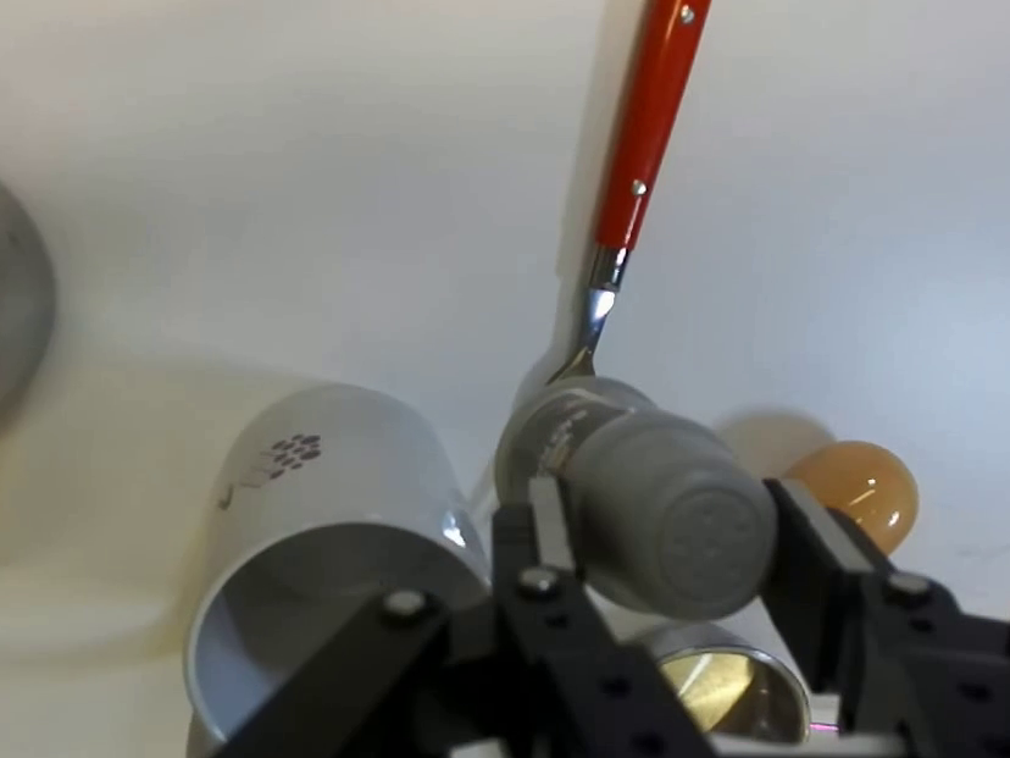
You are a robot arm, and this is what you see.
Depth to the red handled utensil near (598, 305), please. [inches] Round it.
~12 in

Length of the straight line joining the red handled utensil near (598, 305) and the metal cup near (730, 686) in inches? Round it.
~6 in

